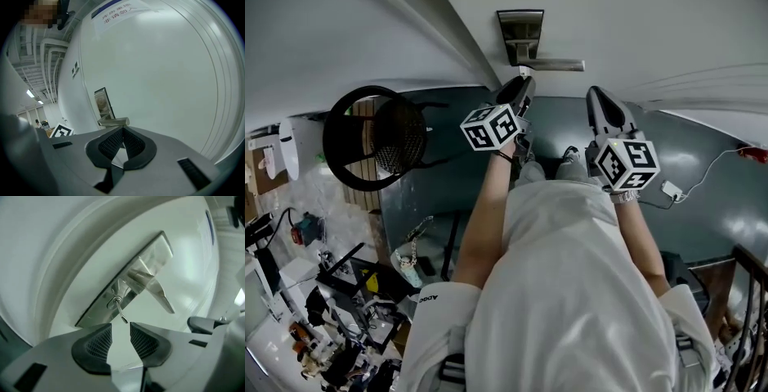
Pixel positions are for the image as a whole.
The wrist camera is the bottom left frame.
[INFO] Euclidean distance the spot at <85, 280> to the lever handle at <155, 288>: 12.9 centimeters
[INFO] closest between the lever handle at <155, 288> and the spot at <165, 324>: the lever handle at <155, 288>
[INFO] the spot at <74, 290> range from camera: 12.2 centimeters
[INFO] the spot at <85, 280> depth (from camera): 12.0 centimeters
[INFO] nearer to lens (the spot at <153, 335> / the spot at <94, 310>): the spot at <153, 335>
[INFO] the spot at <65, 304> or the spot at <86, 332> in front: the spot at <86, 332>
